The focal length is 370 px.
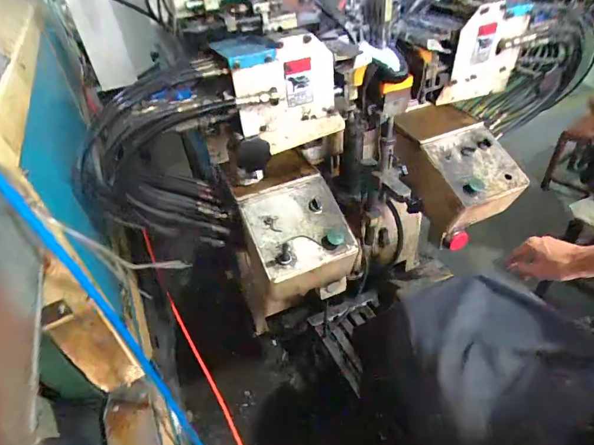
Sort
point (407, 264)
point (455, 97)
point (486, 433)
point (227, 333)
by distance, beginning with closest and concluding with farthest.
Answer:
point (486, 433), point (455, 97), point (227, 333), point (407, 264)

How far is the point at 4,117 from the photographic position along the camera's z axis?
48.0 centimetres

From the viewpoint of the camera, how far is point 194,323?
4.588ft

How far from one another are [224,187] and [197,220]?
0.11 metres

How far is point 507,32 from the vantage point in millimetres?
871

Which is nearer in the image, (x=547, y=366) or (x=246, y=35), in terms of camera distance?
(x=547, y=366)

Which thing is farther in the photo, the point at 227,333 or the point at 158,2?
the point at 227,333

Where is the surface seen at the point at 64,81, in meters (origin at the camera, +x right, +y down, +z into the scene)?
(-0.910, -0.554, 1.433)

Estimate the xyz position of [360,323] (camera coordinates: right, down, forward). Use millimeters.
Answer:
(225, 358, 1289)

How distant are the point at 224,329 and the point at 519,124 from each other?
128.1 centimetres

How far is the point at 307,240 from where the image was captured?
857mm

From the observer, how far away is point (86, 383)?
0.65 m

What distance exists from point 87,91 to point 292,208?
64.57 inches

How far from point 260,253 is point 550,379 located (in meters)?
0.56

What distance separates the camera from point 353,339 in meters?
1.25

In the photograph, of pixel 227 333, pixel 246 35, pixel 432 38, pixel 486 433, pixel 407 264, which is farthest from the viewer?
pixel 407 264

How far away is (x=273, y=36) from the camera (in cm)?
68.5

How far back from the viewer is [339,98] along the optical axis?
2.571ft

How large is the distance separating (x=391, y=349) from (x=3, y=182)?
1.17 metres

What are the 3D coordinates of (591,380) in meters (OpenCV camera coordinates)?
(0.391, 0.211, 0.486)

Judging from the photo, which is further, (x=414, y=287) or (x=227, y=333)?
(x=227, y=333)

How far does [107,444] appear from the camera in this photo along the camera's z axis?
618mm

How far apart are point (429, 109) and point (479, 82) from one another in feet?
0.81
